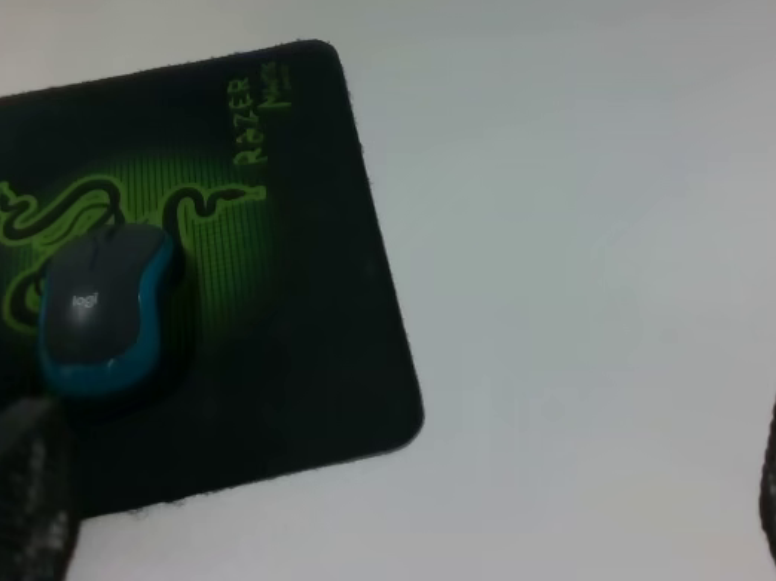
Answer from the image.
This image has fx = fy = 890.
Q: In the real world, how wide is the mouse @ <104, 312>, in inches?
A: 2.1 inches
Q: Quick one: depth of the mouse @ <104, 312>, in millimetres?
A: 393 millimetres
